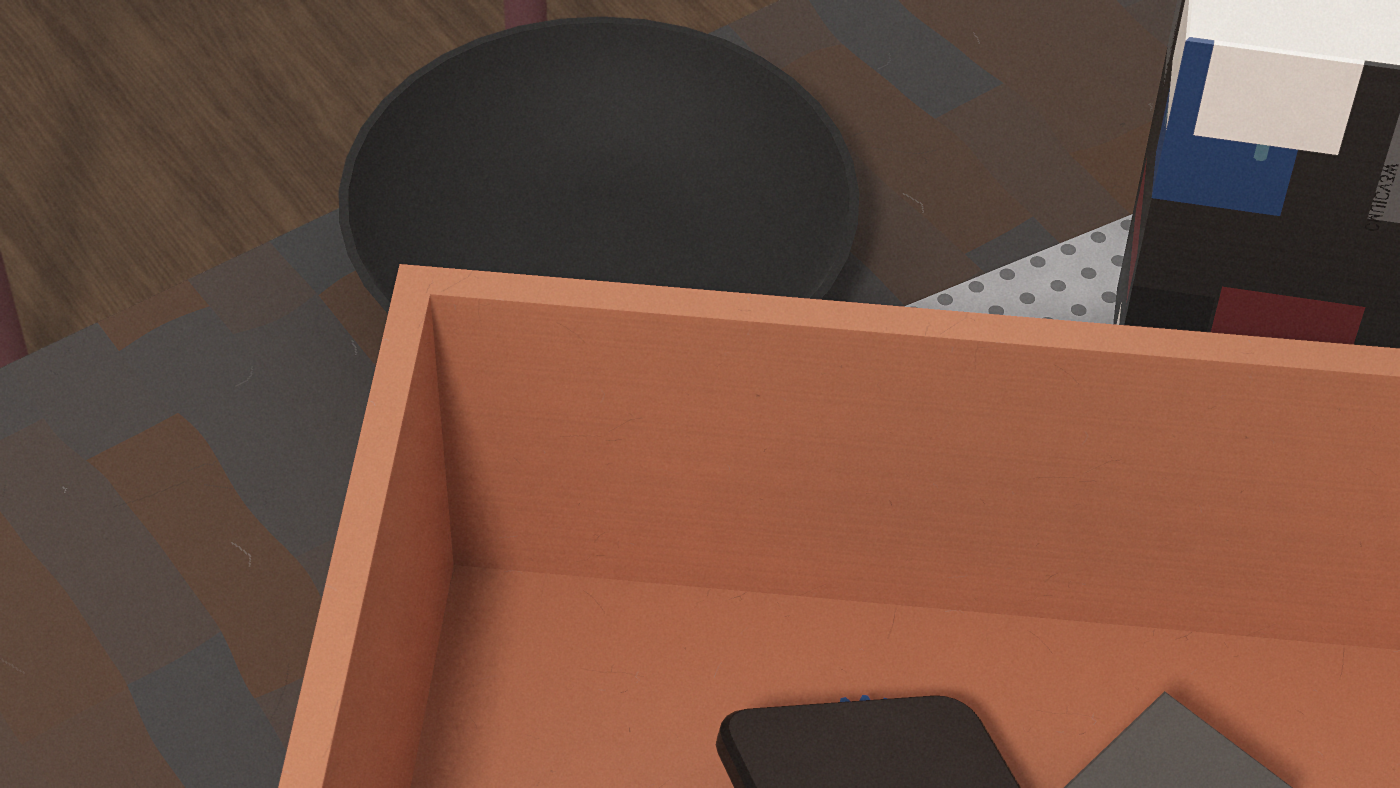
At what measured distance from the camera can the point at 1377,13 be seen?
2.274 ft

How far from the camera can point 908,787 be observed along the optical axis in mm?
679

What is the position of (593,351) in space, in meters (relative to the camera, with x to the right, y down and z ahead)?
(-0.028, -0.011, 0.688)

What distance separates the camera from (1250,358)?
668 mm

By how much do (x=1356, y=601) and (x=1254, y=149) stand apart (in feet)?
0.432

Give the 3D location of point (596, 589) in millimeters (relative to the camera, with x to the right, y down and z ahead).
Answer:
(-30, 56, 762)

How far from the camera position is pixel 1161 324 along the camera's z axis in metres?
0.768

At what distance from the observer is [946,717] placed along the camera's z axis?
27.76 inches

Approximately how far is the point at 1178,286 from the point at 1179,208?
31mm

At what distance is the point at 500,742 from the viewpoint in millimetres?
727

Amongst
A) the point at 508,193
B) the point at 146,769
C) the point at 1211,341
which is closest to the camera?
the point at 1211,341

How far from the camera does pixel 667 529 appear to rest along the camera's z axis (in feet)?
2.438

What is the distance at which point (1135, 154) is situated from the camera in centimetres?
88.6

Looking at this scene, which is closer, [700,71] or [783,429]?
[783,429]

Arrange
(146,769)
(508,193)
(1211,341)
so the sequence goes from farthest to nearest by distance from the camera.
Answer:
(508,193) → (146,769) → (1211,341)

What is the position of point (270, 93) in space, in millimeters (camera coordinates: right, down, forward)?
(-328, -229, 2012)

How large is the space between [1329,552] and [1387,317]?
2.92 inches

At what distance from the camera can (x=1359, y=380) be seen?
2.191 feet

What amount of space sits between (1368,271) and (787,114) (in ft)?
0.664

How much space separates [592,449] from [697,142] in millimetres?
179

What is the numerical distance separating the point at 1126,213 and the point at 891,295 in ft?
0.288
